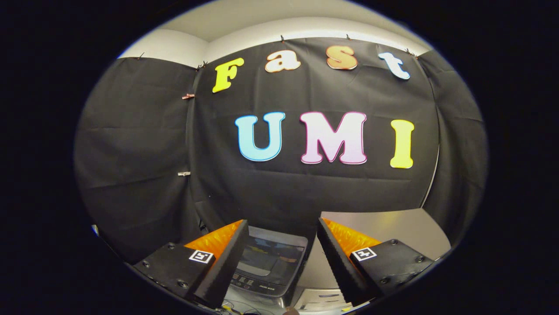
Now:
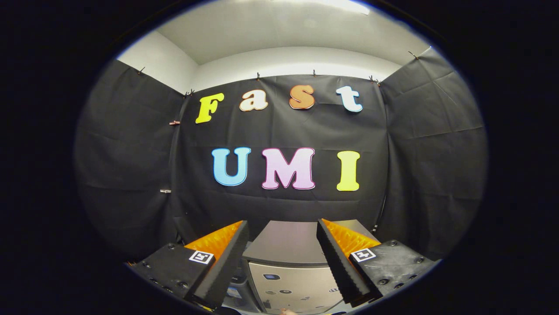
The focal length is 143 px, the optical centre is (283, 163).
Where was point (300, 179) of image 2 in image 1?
[349, 151]
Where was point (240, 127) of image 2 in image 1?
[269, 90]
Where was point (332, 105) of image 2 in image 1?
[378, 68]
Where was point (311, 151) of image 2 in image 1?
[361, 116]
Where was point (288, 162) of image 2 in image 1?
[334, 130]
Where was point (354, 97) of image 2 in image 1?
[399, 64]
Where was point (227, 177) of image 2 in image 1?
[257, 151]
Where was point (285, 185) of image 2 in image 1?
[331, 159]
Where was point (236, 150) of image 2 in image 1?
[265, 117]
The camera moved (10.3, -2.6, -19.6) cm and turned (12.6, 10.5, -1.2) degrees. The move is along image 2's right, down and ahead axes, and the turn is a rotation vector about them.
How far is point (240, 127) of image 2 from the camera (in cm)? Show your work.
Same point in image 1: (269, 90)
Lens distortion: too large to triangulate
Estimated depth ≈ 103.1 cm
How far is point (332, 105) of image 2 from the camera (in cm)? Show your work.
Same point in image 1: (378, 68)
Lens distortion: too large to triangulate
Estimated depth ≈ 96.8 cm
